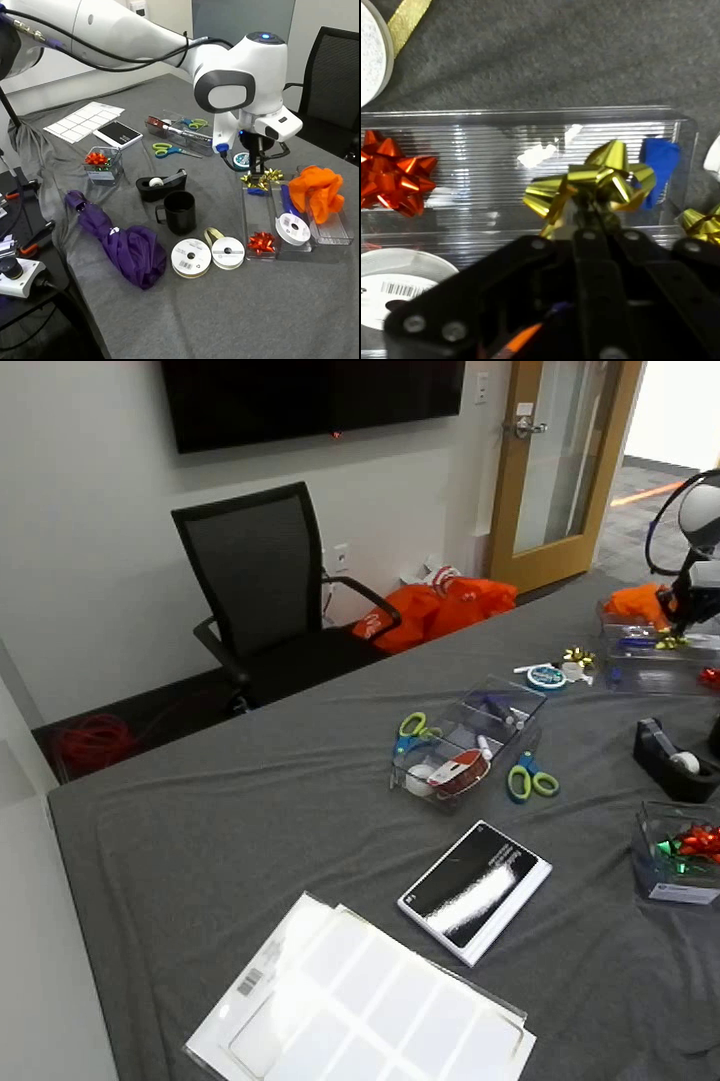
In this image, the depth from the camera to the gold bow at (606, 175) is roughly 0.159 m.
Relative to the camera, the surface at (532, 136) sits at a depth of 0.274 m.
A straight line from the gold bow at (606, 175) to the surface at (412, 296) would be 0.163 m long.
